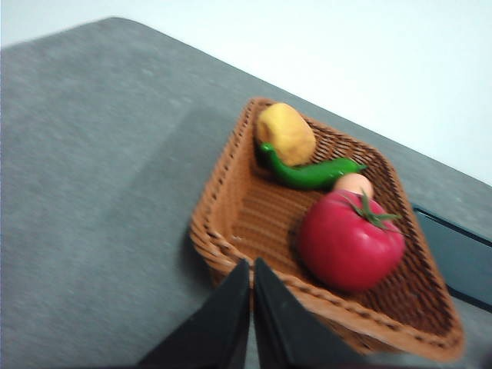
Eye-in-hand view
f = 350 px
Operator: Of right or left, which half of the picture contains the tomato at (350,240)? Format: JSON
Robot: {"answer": "right"}
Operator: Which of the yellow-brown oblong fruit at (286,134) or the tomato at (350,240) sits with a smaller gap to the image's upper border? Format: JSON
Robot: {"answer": "the yellow-brown oblong fruit"}
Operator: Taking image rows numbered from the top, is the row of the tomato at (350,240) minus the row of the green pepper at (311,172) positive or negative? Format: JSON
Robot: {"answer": "positive"}
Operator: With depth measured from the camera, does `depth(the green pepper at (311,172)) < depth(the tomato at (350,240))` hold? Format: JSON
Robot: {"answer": "no"}
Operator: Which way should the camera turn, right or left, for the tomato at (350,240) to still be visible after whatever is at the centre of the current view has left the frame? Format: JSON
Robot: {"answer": "right"}
